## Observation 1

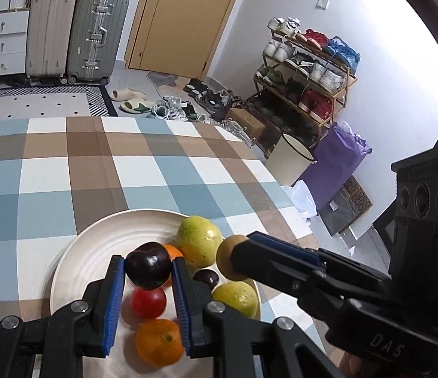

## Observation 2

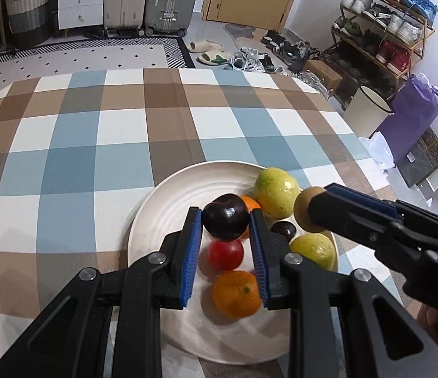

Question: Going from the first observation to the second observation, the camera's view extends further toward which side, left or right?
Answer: left

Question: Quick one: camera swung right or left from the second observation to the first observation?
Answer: right

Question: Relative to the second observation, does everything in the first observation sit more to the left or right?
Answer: left

